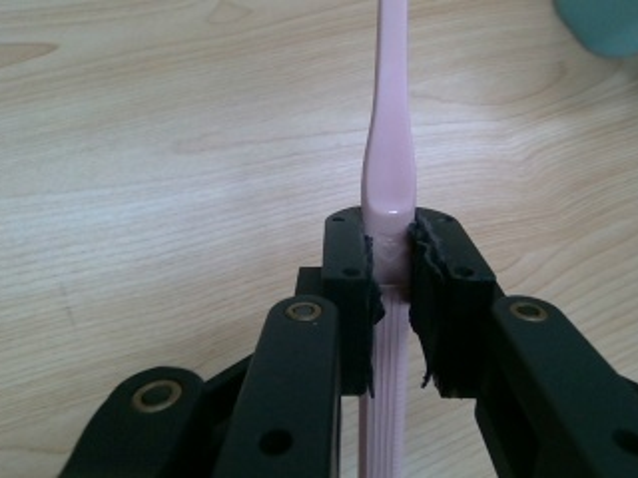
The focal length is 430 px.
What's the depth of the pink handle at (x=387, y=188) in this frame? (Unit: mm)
Roughly 102 millimetres

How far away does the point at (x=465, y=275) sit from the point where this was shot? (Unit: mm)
Roughly 79 millimetres

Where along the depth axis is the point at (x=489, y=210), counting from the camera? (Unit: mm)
Roughly 216 millimetres

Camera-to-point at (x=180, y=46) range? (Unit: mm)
Roughly 196 millimetres

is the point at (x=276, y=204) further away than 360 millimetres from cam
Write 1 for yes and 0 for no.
0

